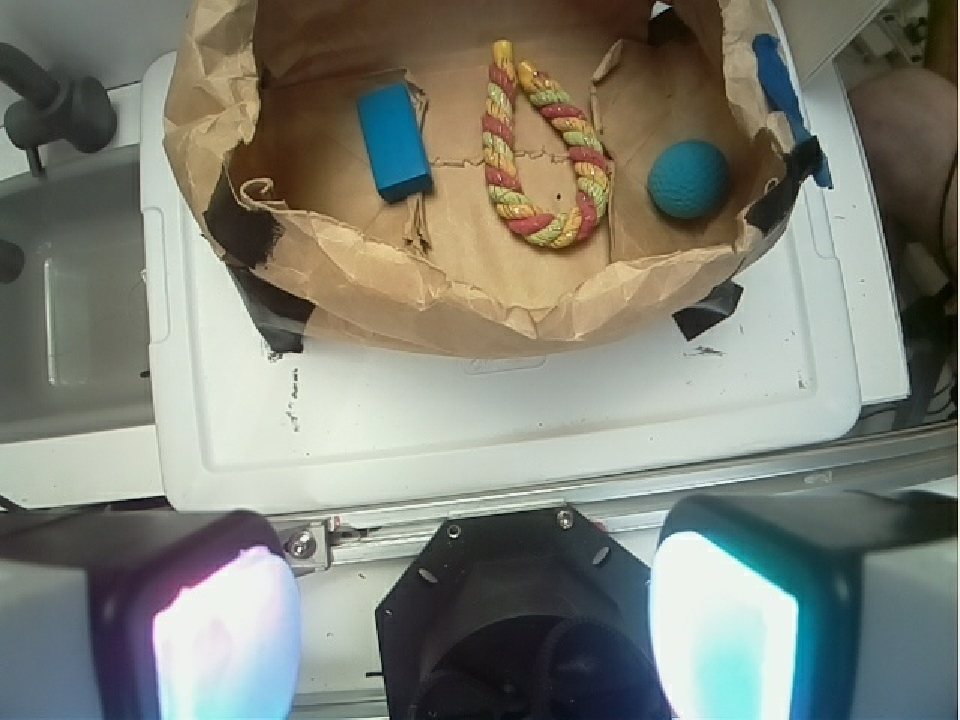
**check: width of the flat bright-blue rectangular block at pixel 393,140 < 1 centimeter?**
no

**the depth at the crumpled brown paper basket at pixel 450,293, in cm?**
15.6 centimeters

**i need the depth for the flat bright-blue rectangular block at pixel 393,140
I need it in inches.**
10.5 inches

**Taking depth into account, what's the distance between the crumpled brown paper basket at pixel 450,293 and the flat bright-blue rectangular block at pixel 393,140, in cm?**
15.3 centimeters

